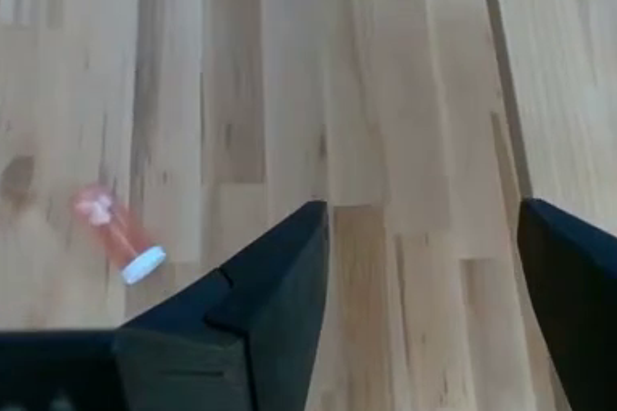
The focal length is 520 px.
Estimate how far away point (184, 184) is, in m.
0.348
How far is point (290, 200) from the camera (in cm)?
36.3
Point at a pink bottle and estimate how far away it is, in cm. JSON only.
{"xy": [120, 236], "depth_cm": 32.8}
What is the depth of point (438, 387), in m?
0.352
